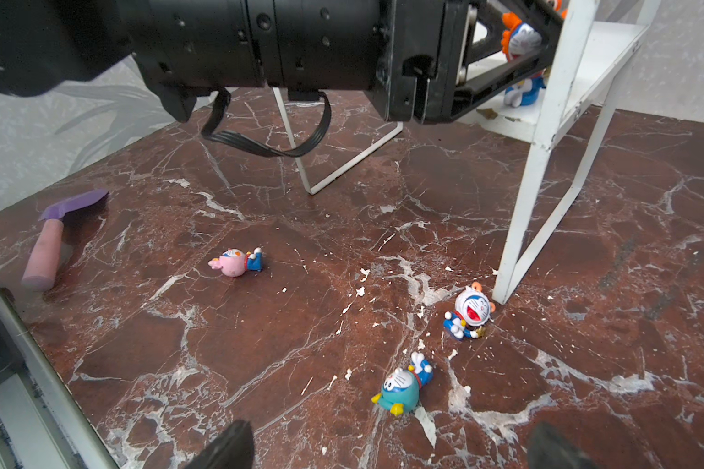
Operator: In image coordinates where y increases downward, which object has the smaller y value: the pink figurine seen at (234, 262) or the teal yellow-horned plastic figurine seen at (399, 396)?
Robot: the pink figurine
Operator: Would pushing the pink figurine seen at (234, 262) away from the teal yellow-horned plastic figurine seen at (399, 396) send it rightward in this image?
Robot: no
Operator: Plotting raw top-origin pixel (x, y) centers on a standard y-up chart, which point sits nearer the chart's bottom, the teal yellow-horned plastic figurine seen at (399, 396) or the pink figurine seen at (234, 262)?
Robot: the pink figurine
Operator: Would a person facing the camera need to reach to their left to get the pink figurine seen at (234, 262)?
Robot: no
